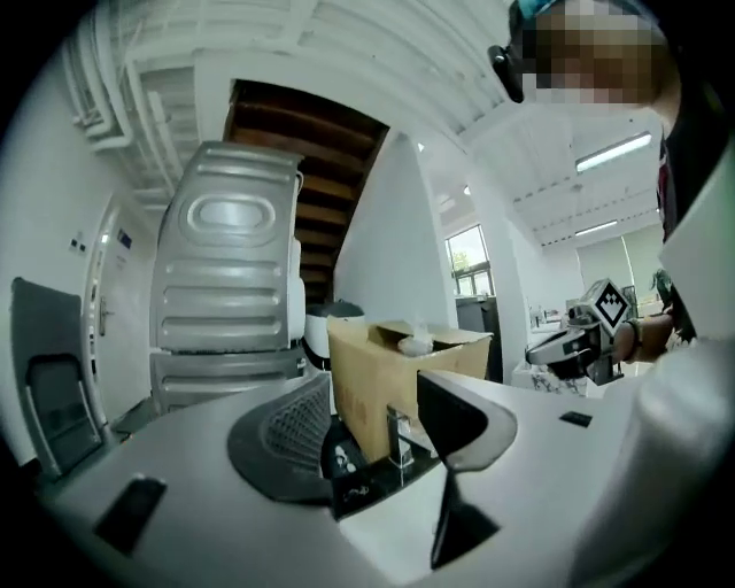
the faucet @ (399, 434) camera range: 34.2 centimeters
depth diff pixel (346, 168) - pixel (405, 389): 94.3 centimeters
pixel (407, 393) camera distance: 45.2 centimeters
pixel (288, 172) range from camera: 63.7 centimeters
depth to pixel (402, 442): 33.4 centimeters
spatial distance the faucet @ (399, 434) to pixel (508, 371): 161.1 centimeters
viewer distance to pixel (440, 253): 103.3 centimeters
viewer distance to pixel (508, 371): 129.4 centimeters
